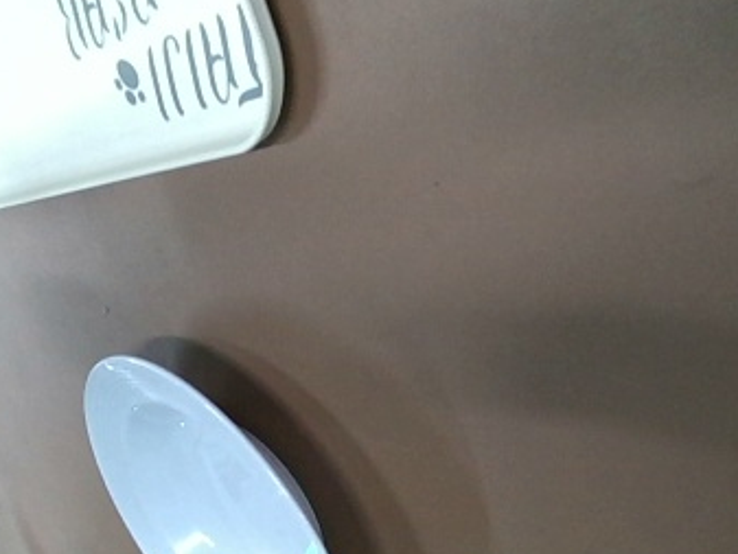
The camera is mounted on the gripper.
depth check: the point at (445, 272) beyond the point at (53, 294)?
1: No
2: Yes

1: No

Which of the point at (528, 502) or the point at (605, 382) is the shorter distance from the camera?
1: the point at (605, 382)
2: the point at (528, 502)

1: the point at (605, 382)

how far away is the point at (336, 42) from the camera in this shot
1: 27.9 cm
2: 40.6 cm
3: 19.2 cm

1: 27.9 cm

Tell me how far it is between the point at (528, 502) and the point at (31, 1).
1: 30.8 cm
2: 20.2 cm

1: 30.8 cm

